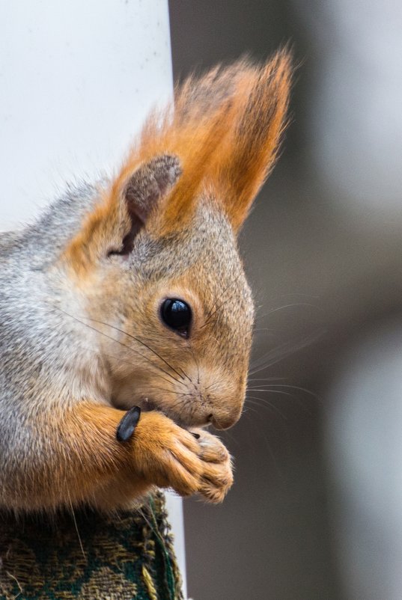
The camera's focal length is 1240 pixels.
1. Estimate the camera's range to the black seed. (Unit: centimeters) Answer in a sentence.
Seen from the camera, the black seed lies at a depth of 31.7 cm.
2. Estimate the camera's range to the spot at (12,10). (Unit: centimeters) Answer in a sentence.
Seen from the camera, the spot at (12,10) lies at a depth of 38.3 cm.
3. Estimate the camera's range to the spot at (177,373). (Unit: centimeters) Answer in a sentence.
Seen from the camera, the spot at (177,373) lies at a depth of 32.6 cm.
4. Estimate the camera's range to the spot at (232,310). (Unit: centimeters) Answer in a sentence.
Seen from the camera, the spot at (232,310) lies at a depth of 33.7 cm.
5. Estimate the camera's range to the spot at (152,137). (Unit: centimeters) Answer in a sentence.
Seen from the camera, the spot at (152,137) lies at a depth of 34.6 cm.
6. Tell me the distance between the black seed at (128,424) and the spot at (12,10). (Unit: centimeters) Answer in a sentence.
Measured in 3D, the distance from the black seed at (128,424) to the spot at (12,10) is 14.3 cm.
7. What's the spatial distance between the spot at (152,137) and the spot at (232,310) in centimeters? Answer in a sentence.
The distance separating the spot at (152,137) and the spot at (232,310) is roughly 5.4 cm.
